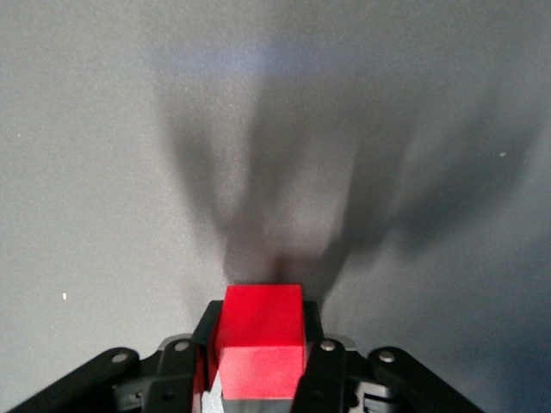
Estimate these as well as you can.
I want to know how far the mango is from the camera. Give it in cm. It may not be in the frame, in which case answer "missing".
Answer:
missing
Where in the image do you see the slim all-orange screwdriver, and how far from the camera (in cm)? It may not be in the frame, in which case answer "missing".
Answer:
missing
